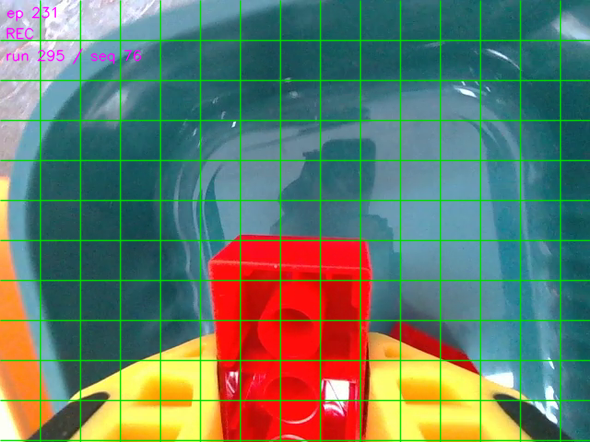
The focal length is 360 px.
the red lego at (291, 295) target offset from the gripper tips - 0 cm left, then 3 cm up, then 1 cm back
